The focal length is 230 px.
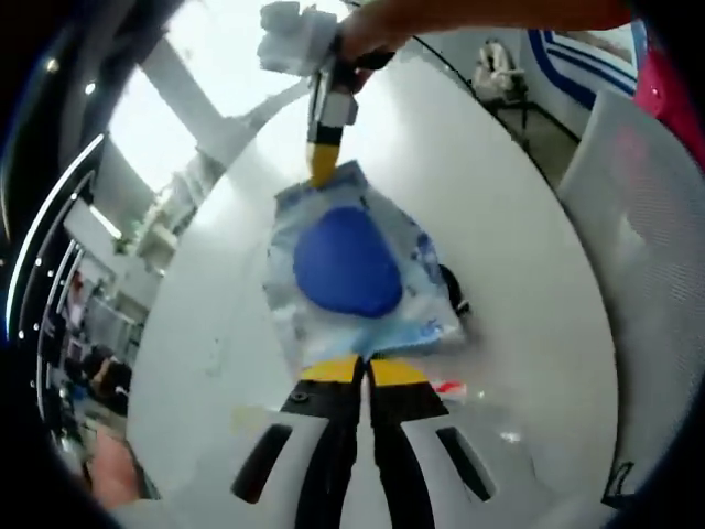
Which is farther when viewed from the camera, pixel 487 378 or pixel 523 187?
pixel 523 187

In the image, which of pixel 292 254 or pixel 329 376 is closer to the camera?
pixel 329 376

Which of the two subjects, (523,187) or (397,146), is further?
(397,146)

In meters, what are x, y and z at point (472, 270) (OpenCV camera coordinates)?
(0.131, 0.013, 0.256)

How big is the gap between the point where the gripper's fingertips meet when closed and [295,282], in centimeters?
9.0

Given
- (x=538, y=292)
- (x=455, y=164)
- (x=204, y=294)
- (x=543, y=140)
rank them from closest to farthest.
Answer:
1. (x=538, y=292)
2. (x=455, y=164)
3. (x=204, y=294)
4. (x=543, y=140)

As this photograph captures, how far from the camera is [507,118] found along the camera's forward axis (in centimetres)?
129.2

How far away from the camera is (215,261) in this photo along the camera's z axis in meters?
0.52

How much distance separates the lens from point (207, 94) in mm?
1704

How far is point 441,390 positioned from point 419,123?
57.3cm

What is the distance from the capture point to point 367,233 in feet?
0.66

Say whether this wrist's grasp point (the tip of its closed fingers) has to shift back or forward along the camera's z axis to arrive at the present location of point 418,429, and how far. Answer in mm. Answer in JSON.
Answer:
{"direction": "back", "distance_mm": 70}

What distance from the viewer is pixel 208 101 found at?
1789mm

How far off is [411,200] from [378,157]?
180mm

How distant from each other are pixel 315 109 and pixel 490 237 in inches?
10.23

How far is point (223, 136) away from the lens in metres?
1.13

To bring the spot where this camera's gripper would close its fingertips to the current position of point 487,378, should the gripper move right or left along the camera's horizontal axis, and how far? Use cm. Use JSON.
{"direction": "right", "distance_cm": 12.7}

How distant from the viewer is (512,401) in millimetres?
159

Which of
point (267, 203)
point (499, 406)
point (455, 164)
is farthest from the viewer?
point (267, 203)

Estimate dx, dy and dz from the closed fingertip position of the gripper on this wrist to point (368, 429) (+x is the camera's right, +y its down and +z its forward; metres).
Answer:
(0.010, 0.128, 0.074)

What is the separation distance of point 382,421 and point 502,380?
188 mm

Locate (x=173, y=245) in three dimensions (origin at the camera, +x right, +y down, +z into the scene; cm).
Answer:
(-278.2, -21.0, 262.7)

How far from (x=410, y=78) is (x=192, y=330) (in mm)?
1238

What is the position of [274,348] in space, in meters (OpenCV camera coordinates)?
(-0.125, 0.129, 0.304)

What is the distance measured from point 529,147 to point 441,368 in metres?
1.66

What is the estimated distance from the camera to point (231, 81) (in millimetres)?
1645

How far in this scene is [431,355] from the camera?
22.3 cm
